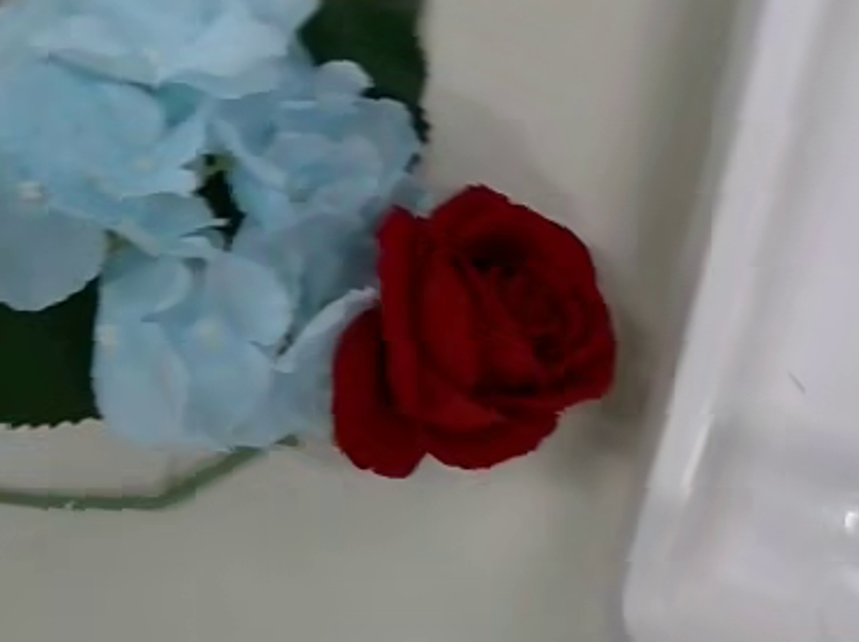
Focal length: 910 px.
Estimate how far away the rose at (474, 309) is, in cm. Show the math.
Real size ~ 8.4 cm
Edges: (474, 187), (474, 468)
Size in pixels = 468 - 187 = 281 px
Depth = focal length * real size / size in pixels = 910 * 8.4 / 281 = 27.2 cm
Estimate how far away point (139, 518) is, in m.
0.39
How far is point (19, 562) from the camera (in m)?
0.42
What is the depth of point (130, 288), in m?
0.25
